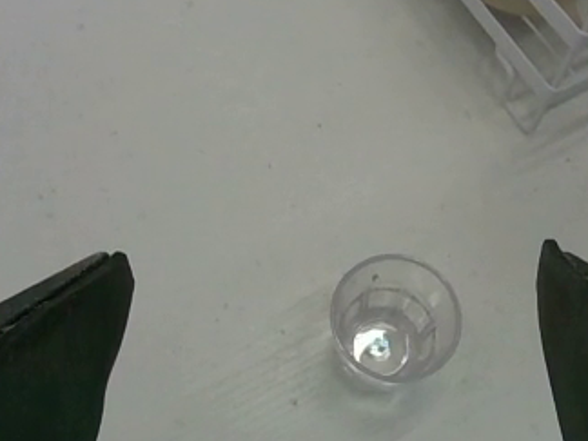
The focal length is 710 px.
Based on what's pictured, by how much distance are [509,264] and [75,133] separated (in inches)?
11.12

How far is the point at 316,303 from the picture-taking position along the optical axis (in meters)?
0.414

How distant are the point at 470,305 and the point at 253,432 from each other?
14.3 cm

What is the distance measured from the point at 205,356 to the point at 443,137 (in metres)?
0.205

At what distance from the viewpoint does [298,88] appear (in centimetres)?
47.4

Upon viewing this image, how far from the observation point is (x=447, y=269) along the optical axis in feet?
1.383

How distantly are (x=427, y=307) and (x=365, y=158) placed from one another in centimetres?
10.5

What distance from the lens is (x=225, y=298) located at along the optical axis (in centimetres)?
41.4

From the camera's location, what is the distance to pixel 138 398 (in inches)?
15.40

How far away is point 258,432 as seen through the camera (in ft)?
1.258

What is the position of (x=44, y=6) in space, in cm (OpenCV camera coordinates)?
(-17.2, -14.9, 50.1)

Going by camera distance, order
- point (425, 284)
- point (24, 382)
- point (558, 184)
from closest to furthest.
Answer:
point (24, 382) → point (425, 284) → point (558, 184)

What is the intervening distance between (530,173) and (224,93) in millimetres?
209

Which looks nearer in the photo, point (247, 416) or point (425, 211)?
point (247, 416)

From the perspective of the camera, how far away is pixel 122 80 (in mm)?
476

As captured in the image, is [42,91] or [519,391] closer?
[519,391]

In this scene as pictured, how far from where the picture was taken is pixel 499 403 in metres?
0.389

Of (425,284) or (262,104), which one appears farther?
(262,104)

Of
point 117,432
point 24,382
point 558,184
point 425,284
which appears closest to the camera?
point 24,382

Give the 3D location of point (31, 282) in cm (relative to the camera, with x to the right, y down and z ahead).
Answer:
(-14.8, 3.5, 41.9)

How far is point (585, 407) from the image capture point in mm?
116

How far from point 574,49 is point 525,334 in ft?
0.543

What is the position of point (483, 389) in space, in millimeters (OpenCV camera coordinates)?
(107, 95, 392)
